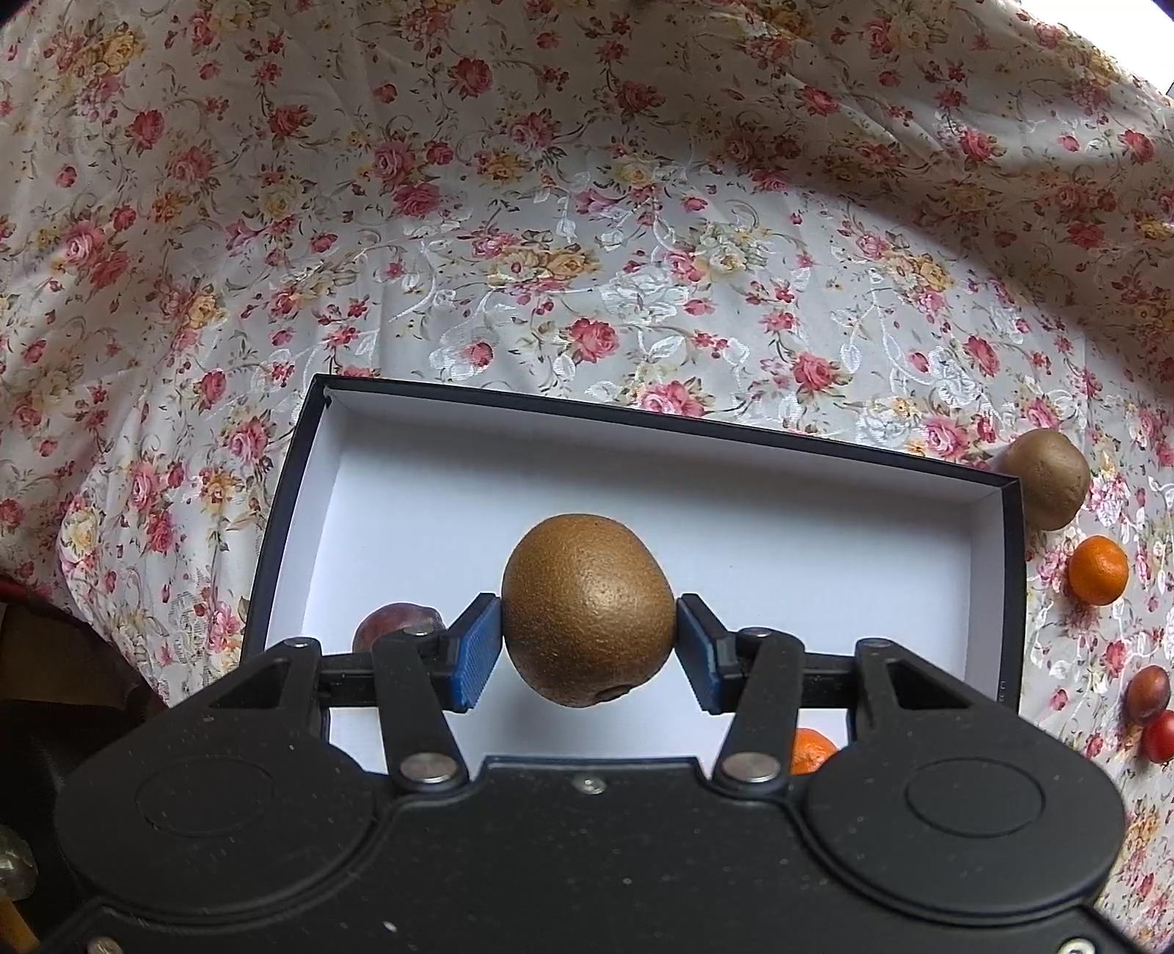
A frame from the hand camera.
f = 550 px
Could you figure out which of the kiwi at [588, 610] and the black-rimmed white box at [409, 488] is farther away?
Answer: The black-rimmed white box.
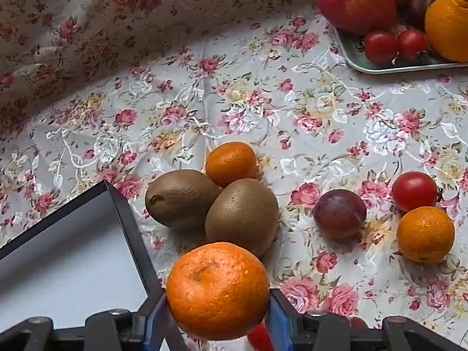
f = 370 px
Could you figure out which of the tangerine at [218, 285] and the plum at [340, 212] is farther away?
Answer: The plum.
